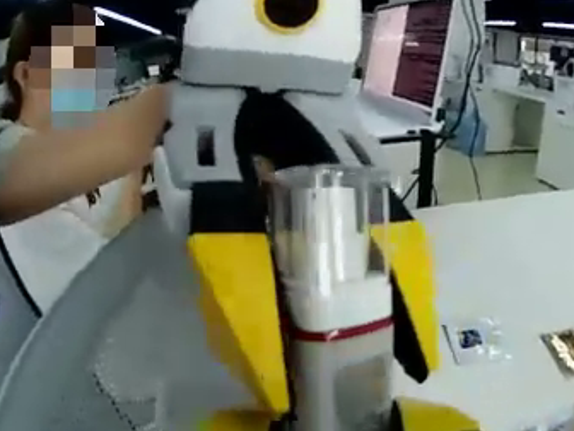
| the spot at (339, 67) depth value (m) | 0.147 |
| the spot at (241, 245) depth from viewpoint (m) | 0.094 |
| distance between the spot at (559, 65) and the spot at (241, 245) (m) | 5.594 |
| 3D dist the spot at (340, 209) to the spot at (339, 67) (m) | 0.087 |
